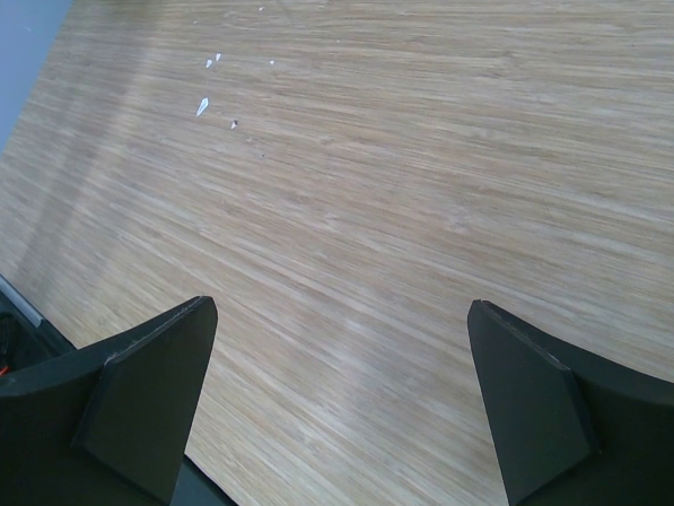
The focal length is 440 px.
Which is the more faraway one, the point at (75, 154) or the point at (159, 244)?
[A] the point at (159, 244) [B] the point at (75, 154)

[B] the point at (75, 154)

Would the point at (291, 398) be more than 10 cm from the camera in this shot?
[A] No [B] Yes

[B] Yes

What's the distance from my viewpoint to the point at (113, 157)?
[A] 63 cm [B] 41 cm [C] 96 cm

[B] 41 cm

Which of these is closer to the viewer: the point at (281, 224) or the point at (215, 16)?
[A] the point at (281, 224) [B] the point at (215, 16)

[A] the point at (281, 224)

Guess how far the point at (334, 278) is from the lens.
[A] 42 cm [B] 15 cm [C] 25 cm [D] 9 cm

[C] 25 cm

